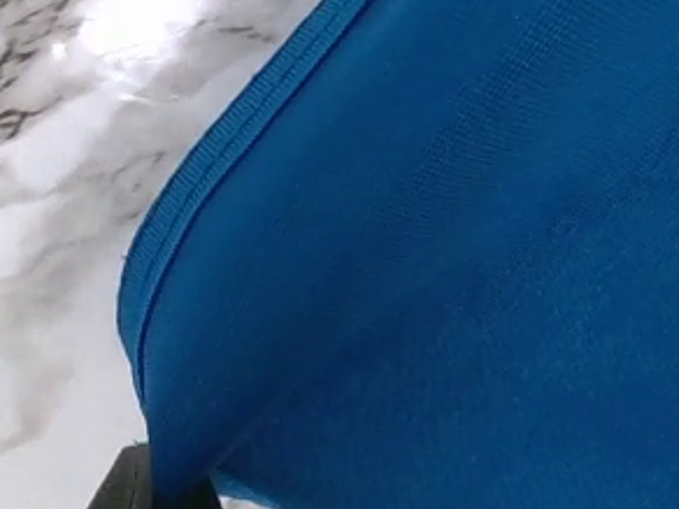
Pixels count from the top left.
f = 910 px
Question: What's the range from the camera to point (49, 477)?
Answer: 18.4 cm

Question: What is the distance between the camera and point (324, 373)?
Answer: 16.8 cm

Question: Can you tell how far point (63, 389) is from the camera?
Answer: 17.2 cm

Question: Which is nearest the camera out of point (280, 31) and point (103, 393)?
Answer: Point (280, 31)

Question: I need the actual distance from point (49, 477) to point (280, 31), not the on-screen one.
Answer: 10.6 cm

